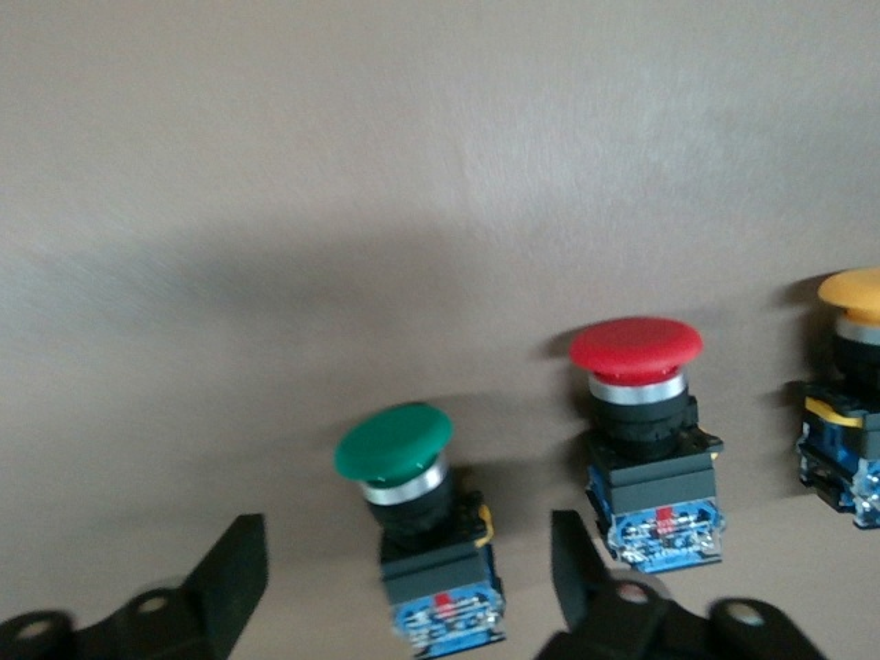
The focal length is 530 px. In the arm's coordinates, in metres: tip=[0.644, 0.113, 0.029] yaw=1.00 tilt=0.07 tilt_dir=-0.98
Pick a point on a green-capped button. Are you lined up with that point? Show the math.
Green-capped button: pixel (393, 443)
Going straight down, the gripper lands at: (408, 524)
Gap right in the picture ≈ -0.004 m
Gap up in the picture ≈ 0.025 m
Picture right, in the arm's axes = (cos(yaw), sin(yaw)) = (cos(1.00), sin(1.00)) = (0.540, 0.841)
Picture up, in the arm's axes = (-sin(yaw), cos(yaw)) = (-0.841, 0.540)
Move = gap right × picture right + gap up × picture up = -0.004 × (0.540, 0.841) + 0.025 × (-0.841, 0.540) = (-0.023, 0.010) m
Goal = tip + move = (0.644, 0.113) + (-0.023, 0.010) = (0.621, 0.123) m
Distance to move = √((-0.023)² + 0.010²) = 0.025 m
Lined up (within 0.02 m)? 0.025 ≥ 0.02, so no
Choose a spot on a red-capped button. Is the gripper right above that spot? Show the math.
Red-capped button: pixel (637, 349)
Going straight down, the gripper lands at: (408, 524)
Gap right in the picture ≈ 0.069 m
Gap up in the picture ≈ 0.054 m
Picture right, in the arm's axes = (cos(yaw), sin(yaw)) = (cos(1.00), sin(1.00)) = (0.540, 0.841)
Picture up, in the arm's axes = (-sin(yaw), cos(yaw)) = (-0.841, 0.540)
Move = gap right × picture right + gap up × picture up = 0.069 × (0.540, 0.841) + 0.054 × (-0.841, 0.540) = (-0.008, 0.087) m
Goal = tip + move = (0.644, 0.113) + (-0.008, 0.087) = (0.636, 0.200) m
Distance to move = √((-0.008)² + 0.087²) = 0.087 m
Lined up (within 0.02 m)? 0.087 ≥ 0.02, so no
